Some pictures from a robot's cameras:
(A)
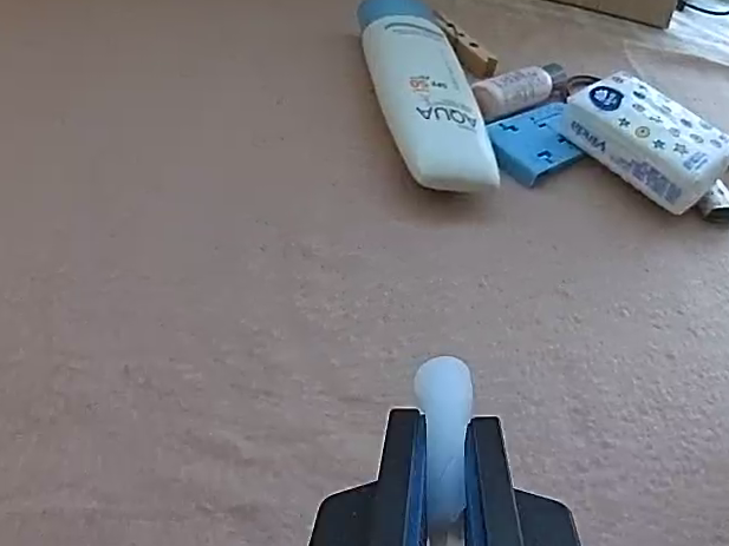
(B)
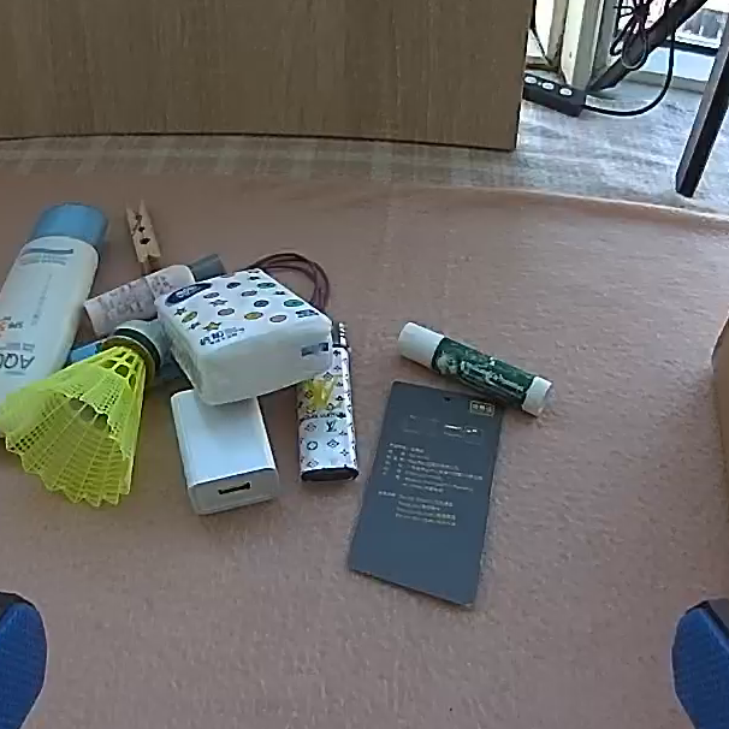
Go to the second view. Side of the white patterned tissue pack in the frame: left.
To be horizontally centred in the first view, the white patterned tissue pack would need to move left.
